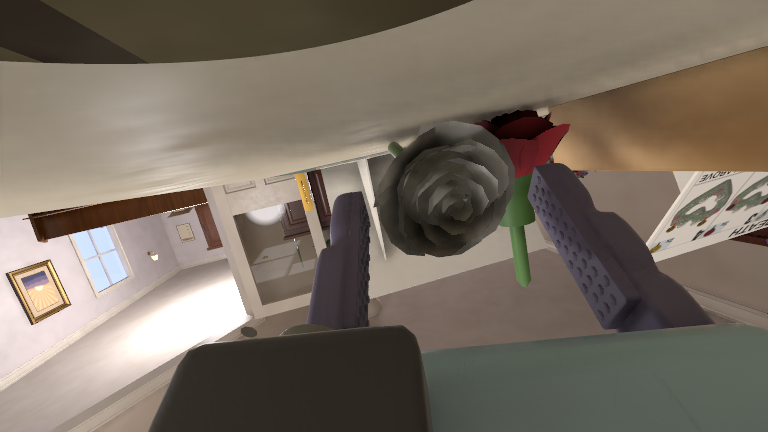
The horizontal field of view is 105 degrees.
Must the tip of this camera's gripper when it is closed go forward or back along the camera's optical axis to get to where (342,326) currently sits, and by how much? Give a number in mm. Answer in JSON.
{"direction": "back", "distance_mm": 44}

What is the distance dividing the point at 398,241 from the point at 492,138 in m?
0.050

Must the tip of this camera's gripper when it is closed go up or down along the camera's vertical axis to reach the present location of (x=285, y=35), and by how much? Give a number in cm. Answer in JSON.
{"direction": "up", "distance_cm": 4.2}

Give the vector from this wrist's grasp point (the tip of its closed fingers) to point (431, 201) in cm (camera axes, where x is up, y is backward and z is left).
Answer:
(0.1, 1.9, -2.3)

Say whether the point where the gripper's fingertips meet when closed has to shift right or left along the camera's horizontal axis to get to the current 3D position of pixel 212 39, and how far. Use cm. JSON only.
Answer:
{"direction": "left", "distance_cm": 3.3}

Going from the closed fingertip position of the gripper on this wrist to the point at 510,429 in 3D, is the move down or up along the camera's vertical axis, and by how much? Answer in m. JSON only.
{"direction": "down", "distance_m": 0.036}

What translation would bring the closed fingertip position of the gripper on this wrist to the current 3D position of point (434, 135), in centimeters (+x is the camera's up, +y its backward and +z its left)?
(2.4, 1.4, -2.4)

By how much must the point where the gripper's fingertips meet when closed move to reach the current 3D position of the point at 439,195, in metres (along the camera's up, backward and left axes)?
(0.002, 0.022, -0.025)

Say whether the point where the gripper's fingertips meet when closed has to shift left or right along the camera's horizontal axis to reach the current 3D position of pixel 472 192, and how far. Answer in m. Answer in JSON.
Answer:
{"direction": "right", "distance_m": 0.038}

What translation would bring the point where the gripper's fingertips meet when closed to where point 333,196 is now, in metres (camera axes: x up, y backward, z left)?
(0.038, -0.522, 0.103)

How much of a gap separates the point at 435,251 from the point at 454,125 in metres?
0.045

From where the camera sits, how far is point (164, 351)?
414.6 centimetres

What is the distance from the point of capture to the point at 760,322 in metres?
2.316

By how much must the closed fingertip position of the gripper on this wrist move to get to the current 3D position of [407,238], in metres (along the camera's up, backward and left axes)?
(-0.013, 0.002, -0.016)

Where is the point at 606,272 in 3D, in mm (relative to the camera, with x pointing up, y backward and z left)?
(-14, -74, -56)

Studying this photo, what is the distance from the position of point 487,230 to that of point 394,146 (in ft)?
0.245

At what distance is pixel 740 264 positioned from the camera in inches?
93.82

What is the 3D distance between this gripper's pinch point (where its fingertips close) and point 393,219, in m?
0.013

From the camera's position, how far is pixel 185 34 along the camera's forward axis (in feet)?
0.211

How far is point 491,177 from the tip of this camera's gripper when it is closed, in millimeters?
48
